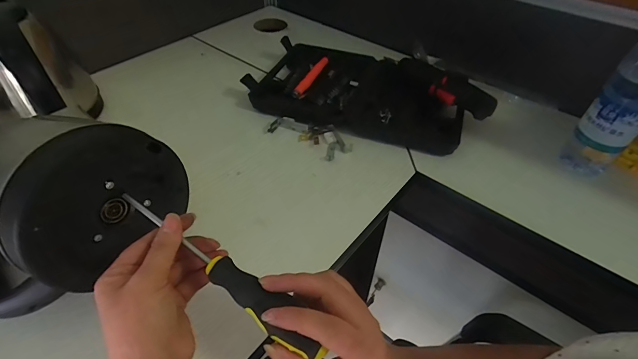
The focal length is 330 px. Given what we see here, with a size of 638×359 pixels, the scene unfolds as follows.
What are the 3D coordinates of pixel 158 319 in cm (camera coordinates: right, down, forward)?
(-10.9, 9.6, 23.0)

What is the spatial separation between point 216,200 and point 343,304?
0.251 meters

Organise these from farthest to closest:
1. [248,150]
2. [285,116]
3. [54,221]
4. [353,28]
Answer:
[353,28]
[285,116]
[248,150]
[54,221]

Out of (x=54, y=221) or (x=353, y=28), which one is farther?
(x=353, y=28)

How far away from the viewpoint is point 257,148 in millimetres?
502

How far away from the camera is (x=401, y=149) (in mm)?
506

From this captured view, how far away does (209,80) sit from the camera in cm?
63.8

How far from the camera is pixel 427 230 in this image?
0.580m

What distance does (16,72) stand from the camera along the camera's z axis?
0.417 meters

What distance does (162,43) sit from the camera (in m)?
0.744

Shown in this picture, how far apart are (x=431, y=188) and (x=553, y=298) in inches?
9.54

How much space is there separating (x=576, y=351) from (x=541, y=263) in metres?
0.192

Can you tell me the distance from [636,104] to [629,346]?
0.285m

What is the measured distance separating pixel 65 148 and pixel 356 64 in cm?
50.1

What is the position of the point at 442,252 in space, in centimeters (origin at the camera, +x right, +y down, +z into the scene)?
(21.8, 12.9, 58.6)

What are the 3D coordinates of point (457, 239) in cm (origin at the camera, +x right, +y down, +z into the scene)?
(22.6, 9.8, 53.9)

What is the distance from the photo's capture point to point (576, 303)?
448 mm

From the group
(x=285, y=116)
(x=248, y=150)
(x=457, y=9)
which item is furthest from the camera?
(x=457, y=9)

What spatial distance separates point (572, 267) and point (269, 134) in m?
0.443

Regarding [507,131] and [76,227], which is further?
[507,131]

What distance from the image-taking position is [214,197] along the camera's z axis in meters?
0.433

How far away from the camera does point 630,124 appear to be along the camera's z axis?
1.320ft

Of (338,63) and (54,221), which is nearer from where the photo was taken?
(54,221)
